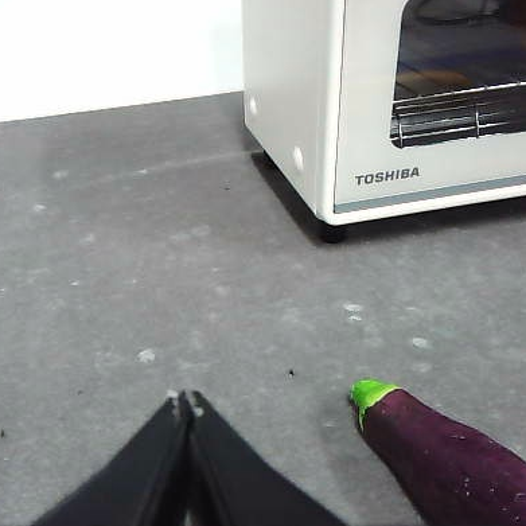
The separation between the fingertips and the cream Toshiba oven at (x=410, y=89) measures 12in.
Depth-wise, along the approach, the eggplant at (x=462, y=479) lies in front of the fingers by 3in.
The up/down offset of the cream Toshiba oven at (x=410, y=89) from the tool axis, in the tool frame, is 2in up.
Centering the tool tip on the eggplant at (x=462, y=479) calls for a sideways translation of 4in right.
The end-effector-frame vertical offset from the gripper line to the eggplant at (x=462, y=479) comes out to 3in down.
